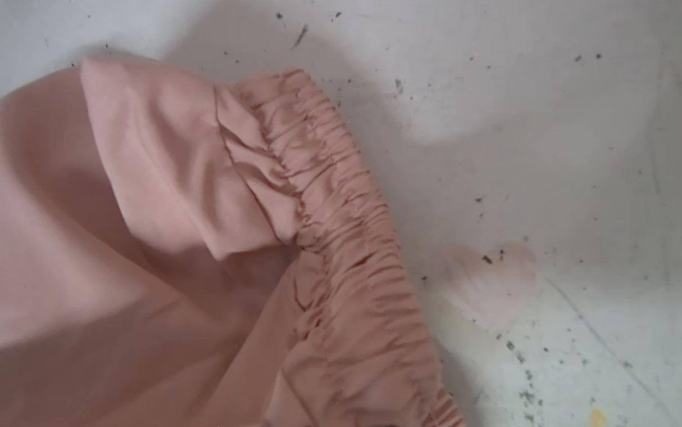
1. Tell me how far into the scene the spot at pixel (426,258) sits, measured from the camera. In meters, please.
Roughly 0.154 metres from the viewpoint.
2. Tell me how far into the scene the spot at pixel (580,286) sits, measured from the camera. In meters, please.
Roughly 0.138 metres from the viewpoint.
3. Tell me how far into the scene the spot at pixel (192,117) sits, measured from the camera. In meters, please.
Roughly 0.144 metres from the viewpoint.
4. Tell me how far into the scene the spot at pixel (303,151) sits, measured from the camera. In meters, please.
Roughly 0.142 metres from the viewpoint.
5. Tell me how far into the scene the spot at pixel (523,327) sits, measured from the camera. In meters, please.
Roughly 0.144 metres from the viewpoint.
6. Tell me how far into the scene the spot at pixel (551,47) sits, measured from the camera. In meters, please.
Roughly 0.142 metres from the viewpoint.
